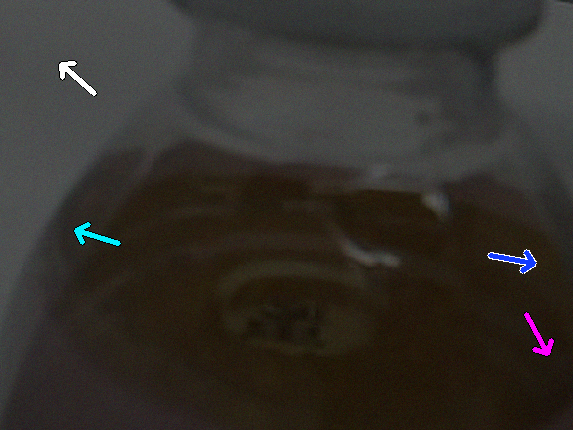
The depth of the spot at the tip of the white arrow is 48.5 cm.
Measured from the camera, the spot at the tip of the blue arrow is 37.2 cm away.
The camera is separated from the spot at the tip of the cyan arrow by 35.1 cm.
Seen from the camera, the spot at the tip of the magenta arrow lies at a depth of 32.4 cm.
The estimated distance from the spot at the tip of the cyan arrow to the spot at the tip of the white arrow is 16.0 cm.
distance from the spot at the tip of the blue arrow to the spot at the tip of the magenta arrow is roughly 5.5 cm
